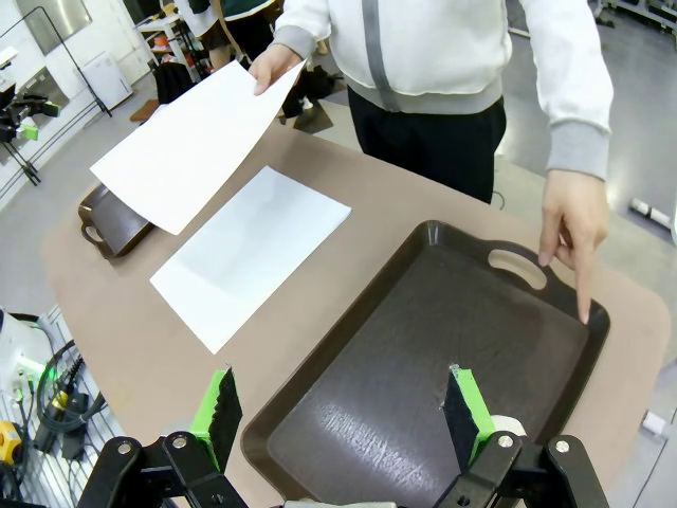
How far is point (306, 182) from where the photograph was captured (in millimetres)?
644

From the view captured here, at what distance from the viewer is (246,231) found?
611 mm

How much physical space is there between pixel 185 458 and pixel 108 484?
0.02 m

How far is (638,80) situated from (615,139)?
953 millimetres

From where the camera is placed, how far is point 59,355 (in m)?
0.71

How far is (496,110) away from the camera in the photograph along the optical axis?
66.8 centimetres

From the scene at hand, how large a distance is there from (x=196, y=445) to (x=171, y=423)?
0.44 m

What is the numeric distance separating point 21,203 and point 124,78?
1625 millimetres

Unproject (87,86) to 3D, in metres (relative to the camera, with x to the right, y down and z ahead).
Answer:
(-2.489, -1.728, 2.872)

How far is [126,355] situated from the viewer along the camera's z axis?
52.6 centimetres

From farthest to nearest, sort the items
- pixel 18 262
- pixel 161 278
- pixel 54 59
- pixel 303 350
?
pixel 54 59
pixel 18 262
pixel 161 278
pixel 303 350

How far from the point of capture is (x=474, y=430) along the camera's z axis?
0.10m

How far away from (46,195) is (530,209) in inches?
143.23

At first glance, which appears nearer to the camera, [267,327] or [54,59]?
[267,327]

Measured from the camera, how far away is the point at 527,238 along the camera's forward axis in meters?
0.49

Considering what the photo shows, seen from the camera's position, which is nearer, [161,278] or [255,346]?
[255,346]

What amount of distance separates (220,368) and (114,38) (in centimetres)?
402.6

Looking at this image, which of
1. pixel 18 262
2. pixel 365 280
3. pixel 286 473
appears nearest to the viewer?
pixel 286 473

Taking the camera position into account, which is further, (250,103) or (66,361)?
(66,361)

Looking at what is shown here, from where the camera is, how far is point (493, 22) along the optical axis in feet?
1.54

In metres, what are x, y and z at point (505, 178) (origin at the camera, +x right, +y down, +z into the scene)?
(0.818, -0.418, 1.753)

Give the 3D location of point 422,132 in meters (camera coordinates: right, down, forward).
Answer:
(0.160, -0.253, 0.708)

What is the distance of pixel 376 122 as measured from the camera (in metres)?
0.76
